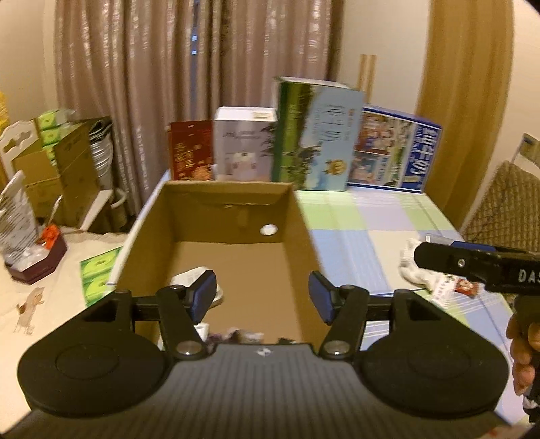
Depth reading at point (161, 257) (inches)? Somewhere near 14.3 inches.
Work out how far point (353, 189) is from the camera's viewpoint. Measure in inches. 26.3 inches or so.
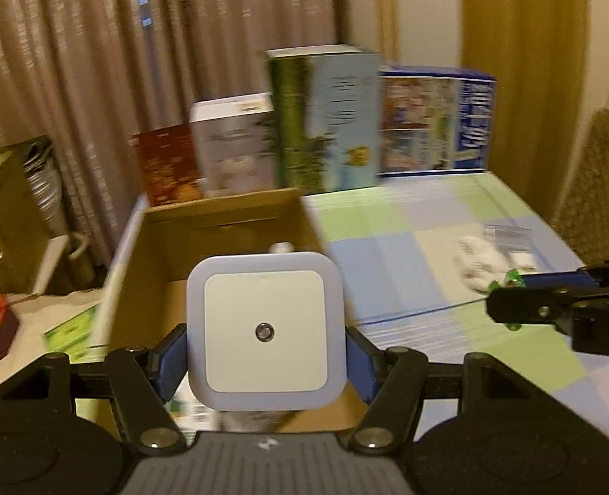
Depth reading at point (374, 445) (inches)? Somewhere near 2.3 inches.
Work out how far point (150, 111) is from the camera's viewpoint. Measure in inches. 53.9 inches or so.
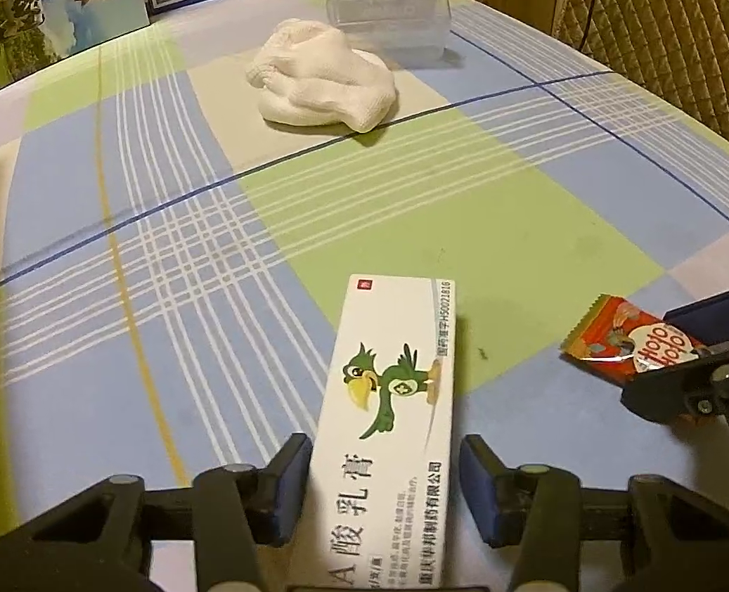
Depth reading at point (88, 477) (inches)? Somewhere near 6.5 inches.
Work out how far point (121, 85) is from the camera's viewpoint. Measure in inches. 14.7 inches or so.
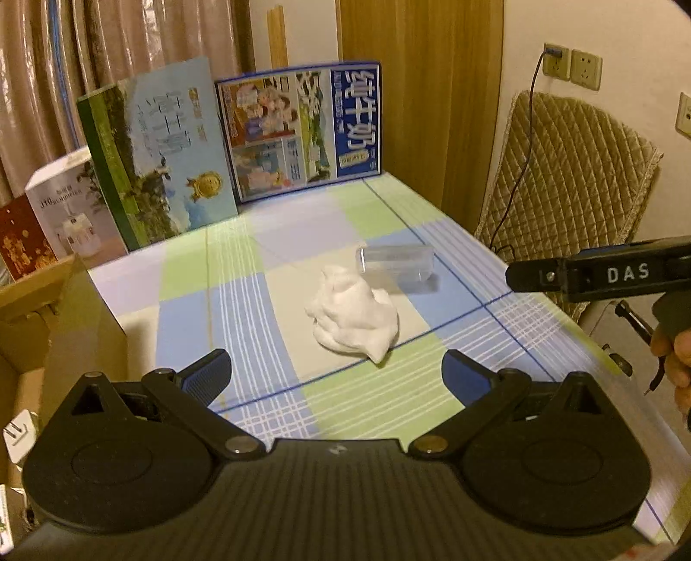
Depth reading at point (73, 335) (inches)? Somewhere near 7.7 inches.
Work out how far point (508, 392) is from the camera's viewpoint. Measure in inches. 3.0 inches or so.
